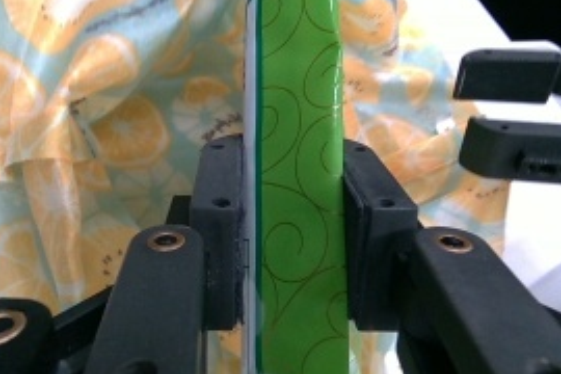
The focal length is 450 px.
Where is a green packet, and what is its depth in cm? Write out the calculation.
Location: (294, 287)
Edge pixels: (246, 173), (339, 173)
Size in pixels = 339 - 246 = 93 px
Real size ≈ 1.7 cm
Distance = focal length * real size / size in pixels = 450 * 1.7 / 93 = 8.2 cm
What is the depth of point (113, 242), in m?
0.198
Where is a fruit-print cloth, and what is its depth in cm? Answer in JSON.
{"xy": [73, 34], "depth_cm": 16.4}
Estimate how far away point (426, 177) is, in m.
0.236
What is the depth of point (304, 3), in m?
0.085
